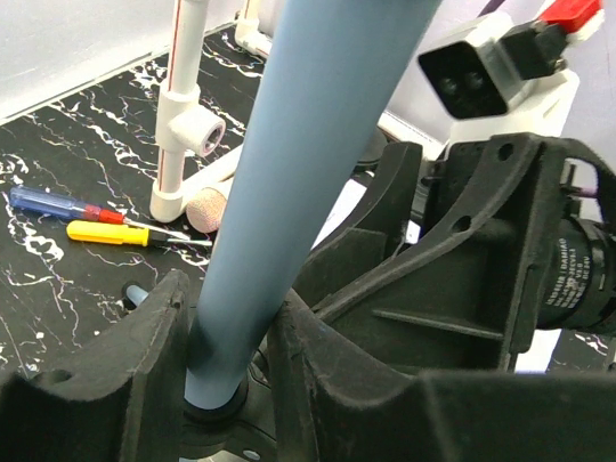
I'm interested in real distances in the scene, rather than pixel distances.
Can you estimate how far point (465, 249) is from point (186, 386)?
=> 0.115 metres
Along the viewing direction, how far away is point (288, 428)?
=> 0.088 metres
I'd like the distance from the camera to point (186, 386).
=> 0.135 metres
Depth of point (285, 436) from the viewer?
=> 0.094 metres
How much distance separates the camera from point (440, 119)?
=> 0.813 metres
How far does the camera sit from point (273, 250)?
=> 0.091 metres
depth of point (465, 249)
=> 0.193 metres
